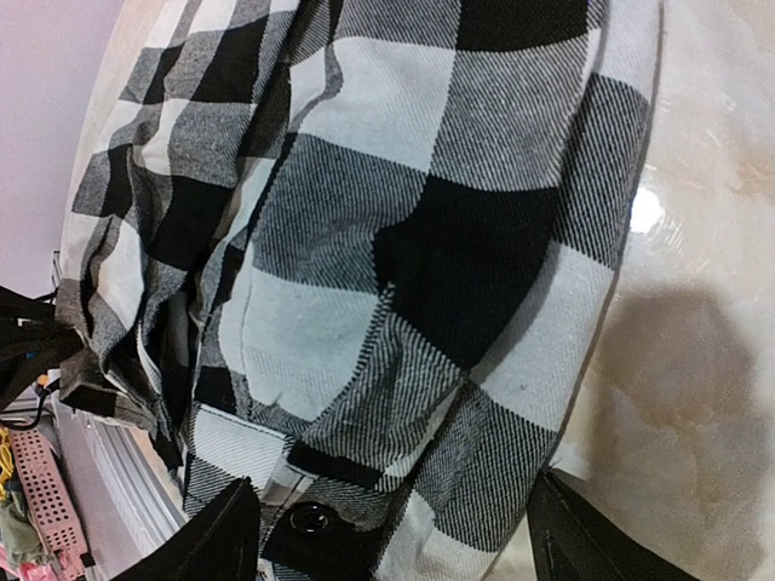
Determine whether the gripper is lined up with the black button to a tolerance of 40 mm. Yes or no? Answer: Yes
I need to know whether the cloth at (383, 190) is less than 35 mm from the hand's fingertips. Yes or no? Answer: No
